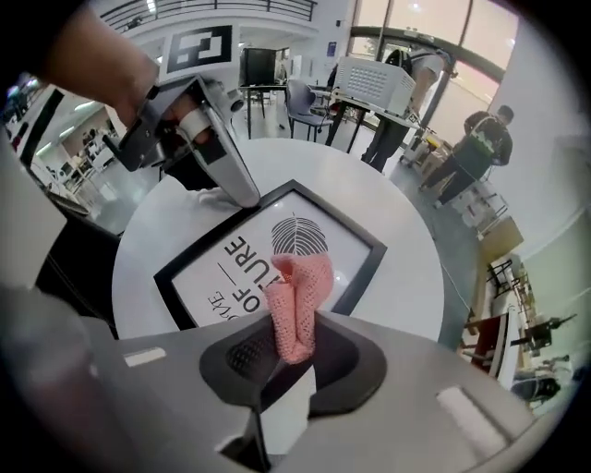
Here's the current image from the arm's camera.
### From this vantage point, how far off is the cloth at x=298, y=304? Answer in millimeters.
89 millimeters

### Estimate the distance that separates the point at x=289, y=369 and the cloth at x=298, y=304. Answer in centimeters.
5.8 centimeters

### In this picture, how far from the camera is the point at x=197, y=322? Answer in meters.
0.098 meters

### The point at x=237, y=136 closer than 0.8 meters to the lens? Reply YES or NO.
NO

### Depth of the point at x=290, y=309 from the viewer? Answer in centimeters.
8.8 centimeters

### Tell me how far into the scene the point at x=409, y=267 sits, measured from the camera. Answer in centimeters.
15.1 centimeters

